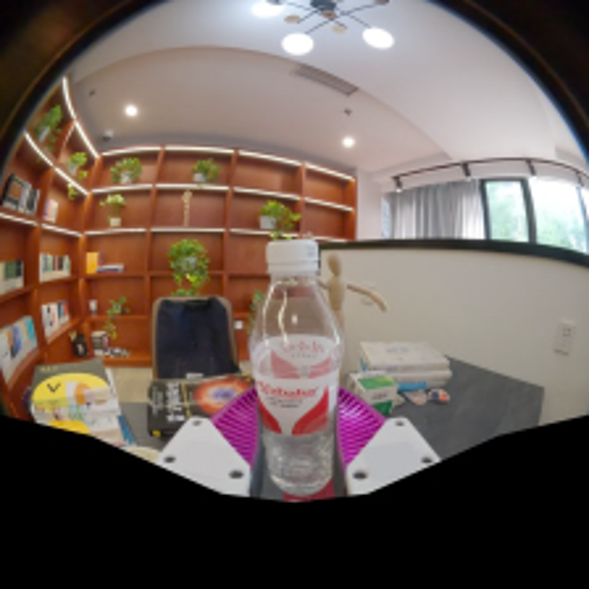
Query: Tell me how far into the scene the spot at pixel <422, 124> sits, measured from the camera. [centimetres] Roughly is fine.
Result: 135
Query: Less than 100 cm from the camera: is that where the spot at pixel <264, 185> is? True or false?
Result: False
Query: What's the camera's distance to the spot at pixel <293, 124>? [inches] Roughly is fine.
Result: 71
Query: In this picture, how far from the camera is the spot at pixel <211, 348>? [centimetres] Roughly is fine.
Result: 86
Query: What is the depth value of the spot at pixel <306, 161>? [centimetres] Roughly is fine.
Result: 238
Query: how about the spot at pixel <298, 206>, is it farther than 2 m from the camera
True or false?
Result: True
